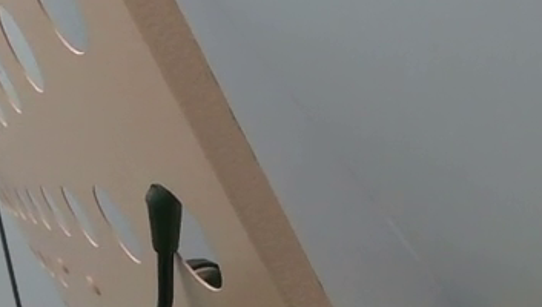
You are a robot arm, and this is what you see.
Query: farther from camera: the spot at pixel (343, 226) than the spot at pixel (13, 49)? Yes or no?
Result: Yes
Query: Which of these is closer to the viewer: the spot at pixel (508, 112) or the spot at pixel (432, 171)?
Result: The spot at pixel (508, 112)
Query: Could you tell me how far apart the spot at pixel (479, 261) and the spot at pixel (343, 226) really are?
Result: 17.8 cm
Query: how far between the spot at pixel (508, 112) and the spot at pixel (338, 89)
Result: 21.4 cm
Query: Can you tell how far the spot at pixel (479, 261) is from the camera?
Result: 91.4 cm
